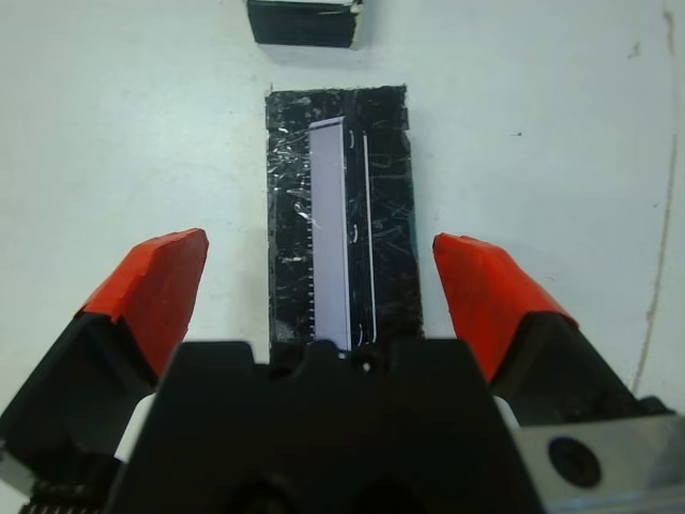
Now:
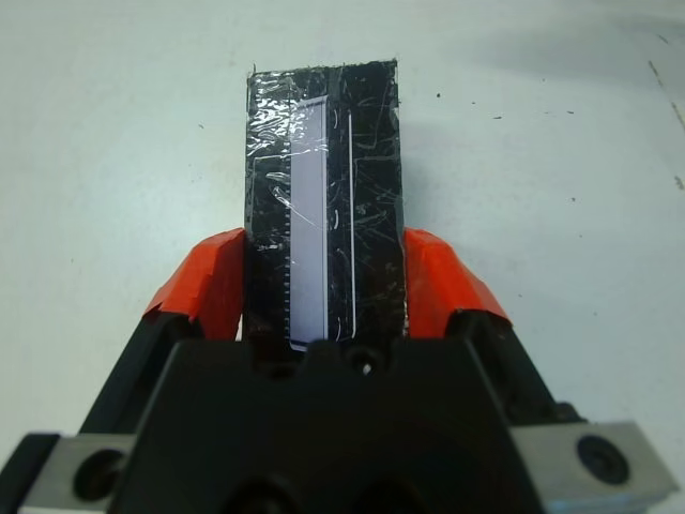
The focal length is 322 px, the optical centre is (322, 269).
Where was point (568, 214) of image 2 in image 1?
out of view
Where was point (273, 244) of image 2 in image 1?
moved
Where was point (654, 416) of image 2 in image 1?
[569, 133]
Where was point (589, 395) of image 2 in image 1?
[518, 113]
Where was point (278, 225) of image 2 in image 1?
moved
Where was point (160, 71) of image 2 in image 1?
out of view
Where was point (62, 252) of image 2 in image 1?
out of view
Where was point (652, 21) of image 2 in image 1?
out of view
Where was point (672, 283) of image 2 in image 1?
[606, 39]
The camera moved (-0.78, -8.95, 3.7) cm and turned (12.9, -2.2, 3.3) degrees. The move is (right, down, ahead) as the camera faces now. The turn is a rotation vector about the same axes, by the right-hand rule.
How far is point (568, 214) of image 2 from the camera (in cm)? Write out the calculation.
In image 1: out of view, so can't triangulate
Estimated depth ≈ 14.2 cm
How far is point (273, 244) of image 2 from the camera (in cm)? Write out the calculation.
In image 1: it moved, so can't triangulate
Estimated depth ≈ 11.6 cm
